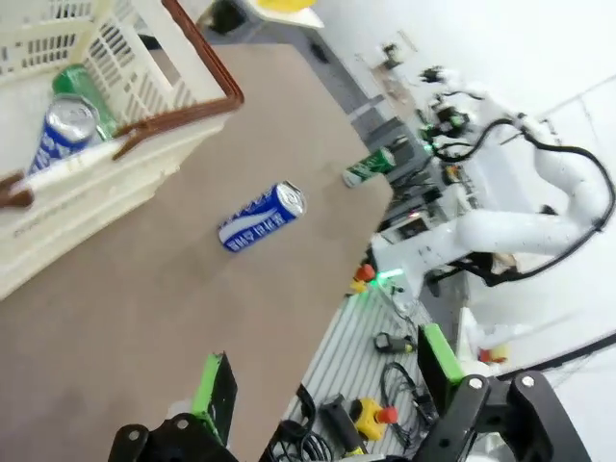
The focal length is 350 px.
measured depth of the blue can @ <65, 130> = 22.7 cm
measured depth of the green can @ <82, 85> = 33.6 cm
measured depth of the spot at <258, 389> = 44.5 cm
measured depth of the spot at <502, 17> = 266.3 cm
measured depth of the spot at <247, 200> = 55.2 cm
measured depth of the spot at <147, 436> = 8.5 cm
